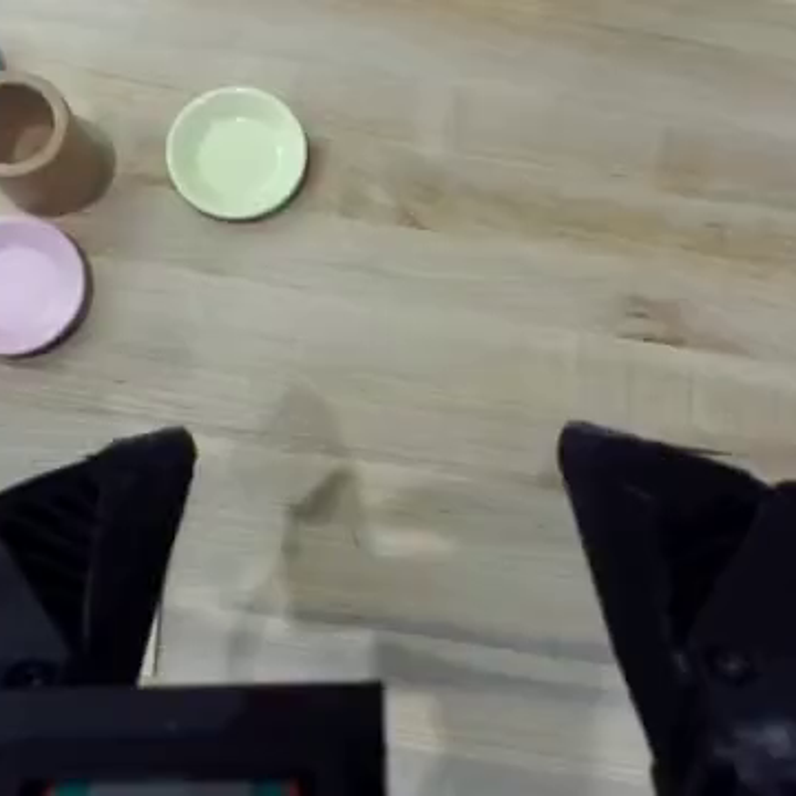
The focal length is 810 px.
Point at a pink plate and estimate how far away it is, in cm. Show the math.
Position in the image: (14, 266)
Edges: (12, 217), (12, 354)
Size in pixels = 354 - 217 = 137 px
True size: about 7.8 cm
Distance from the camera = focal length * true size / size in pixels = 810 * 7.8 / 137 = 46.1 cm
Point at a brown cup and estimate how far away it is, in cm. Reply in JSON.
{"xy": [63, 175], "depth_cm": 42.8}
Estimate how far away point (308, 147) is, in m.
0.472
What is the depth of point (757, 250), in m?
0.471
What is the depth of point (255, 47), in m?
0.483
